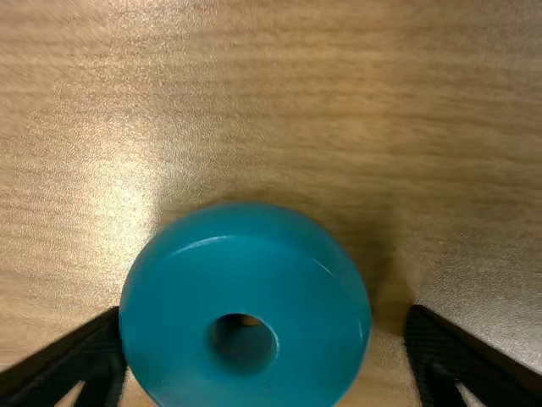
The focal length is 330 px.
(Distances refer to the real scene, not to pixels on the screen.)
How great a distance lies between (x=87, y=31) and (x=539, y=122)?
10.9 centimetres

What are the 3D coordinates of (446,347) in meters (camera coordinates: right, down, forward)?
(0.044, 0.035, 0.080)

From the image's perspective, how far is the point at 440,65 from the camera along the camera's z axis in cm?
7.5

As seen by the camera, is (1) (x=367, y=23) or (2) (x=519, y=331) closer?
(1) (x=367, y=23)

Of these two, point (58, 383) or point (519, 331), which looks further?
point (519, 331)

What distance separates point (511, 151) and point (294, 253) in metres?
0.06

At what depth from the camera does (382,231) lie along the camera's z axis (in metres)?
0.09

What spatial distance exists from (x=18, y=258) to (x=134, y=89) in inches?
2.38

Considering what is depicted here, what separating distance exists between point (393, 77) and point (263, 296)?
0.06m

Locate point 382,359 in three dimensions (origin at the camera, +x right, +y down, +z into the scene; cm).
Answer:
(3.5, 4.6, 9.8)

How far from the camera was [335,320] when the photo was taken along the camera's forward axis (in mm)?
73

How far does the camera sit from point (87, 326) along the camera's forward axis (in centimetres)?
8.2

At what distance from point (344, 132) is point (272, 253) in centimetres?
3.5

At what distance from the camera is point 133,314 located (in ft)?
0.25

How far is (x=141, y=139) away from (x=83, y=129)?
1.5 centimetres

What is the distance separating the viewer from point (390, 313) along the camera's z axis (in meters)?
0.09

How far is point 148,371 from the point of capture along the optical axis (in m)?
0.08

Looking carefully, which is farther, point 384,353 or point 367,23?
point 384,353

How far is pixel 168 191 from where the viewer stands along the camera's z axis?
0.283 feet

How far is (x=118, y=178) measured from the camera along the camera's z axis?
86 mm

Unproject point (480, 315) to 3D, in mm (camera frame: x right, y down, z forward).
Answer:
(61, 31, 92)
